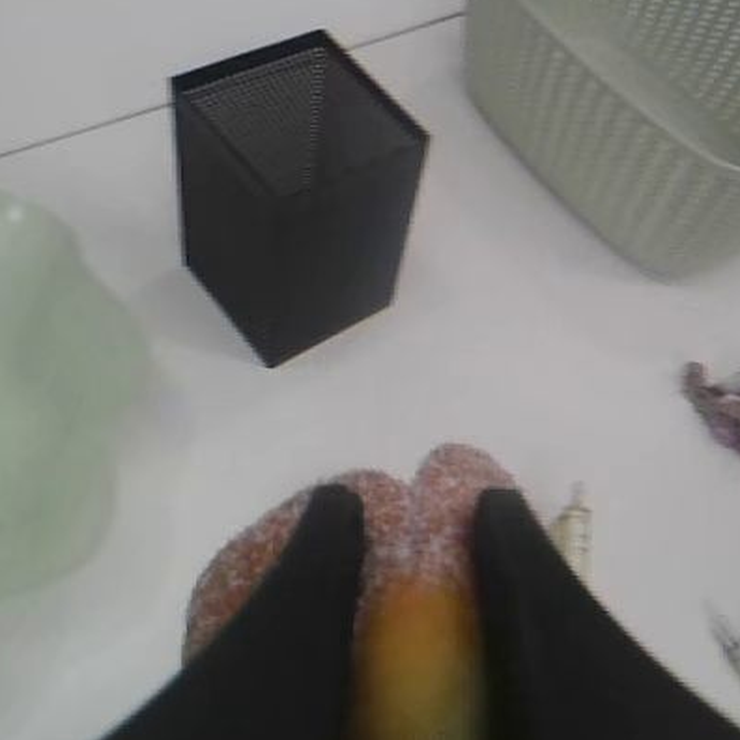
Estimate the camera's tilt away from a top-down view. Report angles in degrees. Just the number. 33
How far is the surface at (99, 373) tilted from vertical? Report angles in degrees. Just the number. 44
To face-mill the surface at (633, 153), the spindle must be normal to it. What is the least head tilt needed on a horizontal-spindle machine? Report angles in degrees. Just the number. 7
